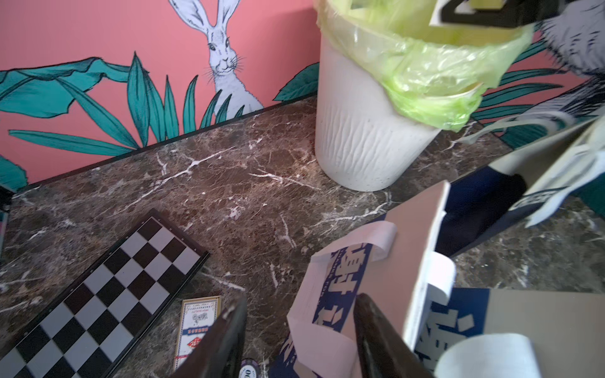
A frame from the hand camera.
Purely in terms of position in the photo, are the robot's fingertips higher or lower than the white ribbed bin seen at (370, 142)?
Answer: lower
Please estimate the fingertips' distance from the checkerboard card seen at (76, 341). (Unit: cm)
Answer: approximately 40.4 cm
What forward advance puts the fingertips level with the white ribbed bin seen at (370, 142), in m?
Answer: approximately 0.273 m
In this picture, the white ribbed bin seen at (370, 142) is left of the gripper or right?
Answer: right
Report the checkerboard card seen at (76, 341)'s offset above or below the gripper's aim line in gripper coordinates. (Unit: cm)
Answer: 23.4 cm down
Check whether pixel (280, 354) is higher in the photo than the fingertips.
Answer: no
